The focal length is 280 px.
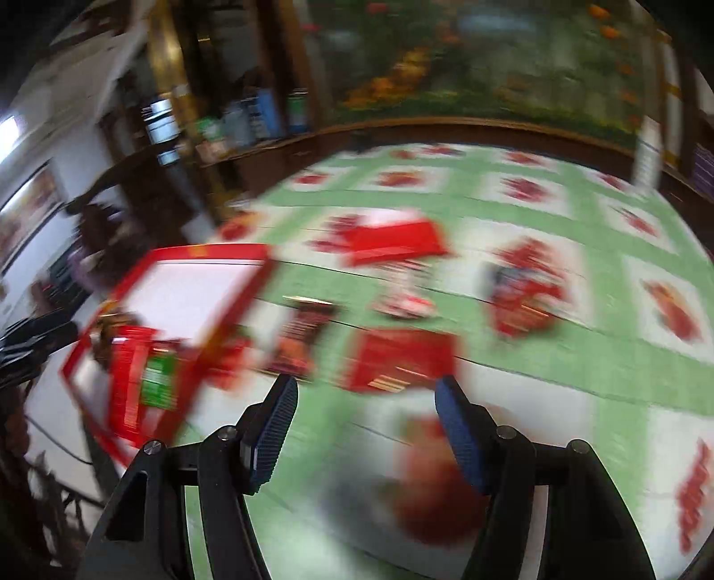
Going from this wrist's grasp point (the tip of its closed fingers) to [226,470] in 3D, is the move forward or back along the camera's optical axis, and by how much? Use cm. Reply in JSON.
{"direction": "back", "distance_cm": 7.2}

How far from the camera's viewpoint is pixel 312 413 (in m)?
0.166

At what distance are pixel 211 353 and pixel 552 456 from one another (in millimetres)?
237

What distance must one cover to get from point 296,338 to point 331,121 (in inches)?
59.23

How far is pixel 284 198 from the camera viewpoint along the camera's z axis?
18.20 inches

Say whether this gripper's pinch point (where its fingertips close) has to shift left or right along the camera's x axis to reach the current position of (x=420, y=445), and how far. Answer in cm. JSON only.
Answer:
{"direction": "right", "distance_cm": 3.1}

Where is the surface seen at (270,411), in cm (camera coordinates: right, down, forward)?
(-3.3, 3.7, 8.9)

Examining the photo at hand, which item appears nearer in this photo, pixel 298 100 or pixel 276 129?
pixel 298 100

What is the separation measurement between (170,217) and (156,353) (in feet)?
2.156

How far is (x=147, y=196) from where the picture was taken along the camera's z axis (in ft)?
1.793

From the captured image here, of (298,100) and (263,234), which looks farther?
(298,100)

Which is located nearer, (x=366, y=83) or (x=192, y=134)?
(x=366, y=83)

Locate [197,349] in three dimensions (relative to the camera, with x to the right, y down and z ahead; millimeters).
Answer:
(-134, 34, 189)

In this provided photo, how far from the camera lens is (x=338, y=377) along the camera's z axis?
18.2cm

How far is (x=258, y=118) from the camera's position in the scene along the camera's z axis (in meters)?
1.375

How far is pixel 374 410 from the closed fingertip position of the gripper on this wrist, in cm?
4.1

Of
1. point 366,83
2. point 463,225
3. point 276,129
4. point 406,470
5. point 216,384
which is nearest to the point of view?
point 406,470

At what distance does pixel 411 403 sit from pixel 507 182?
1.247ft

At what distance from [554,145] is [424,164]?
87.8 cm

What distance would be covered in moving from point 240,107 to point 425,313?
1.813 meters

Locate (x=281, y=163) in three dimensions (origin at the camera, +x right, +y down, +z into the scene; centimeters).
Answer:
(-46.1, -80.1, 134.0)

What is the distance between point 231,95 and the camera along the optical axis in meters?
1.494

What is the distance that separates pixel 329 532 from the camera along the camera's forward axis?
110 millimetres

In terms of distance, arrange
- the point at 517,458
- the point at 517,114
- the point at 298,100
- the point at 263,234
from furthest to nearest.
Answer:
1. the point at 298,100
2. the point at 517,114
3. the point at 263,234
4. the point at 517,458

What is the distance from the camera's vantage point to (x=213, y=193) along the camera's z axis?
1.877m

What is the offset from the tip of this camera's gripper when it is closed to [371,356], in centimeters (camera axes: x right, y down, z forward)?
(0.4, -0.3, 5.4)

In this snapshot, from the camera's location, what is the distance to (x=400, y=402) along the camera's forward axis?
6.33 inches
